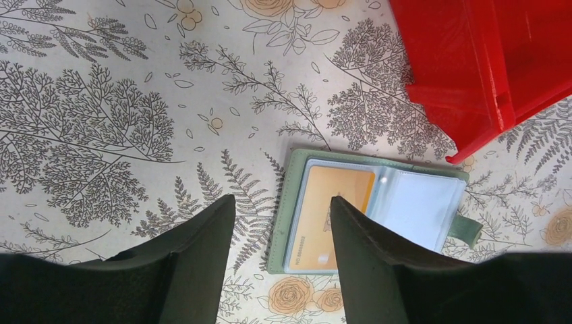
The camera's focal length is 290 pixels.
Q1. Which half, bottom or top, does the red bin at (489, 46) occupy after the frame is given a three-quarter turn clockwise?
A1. Top

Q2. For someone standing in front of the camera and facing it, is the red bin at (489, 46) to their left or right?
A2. Left

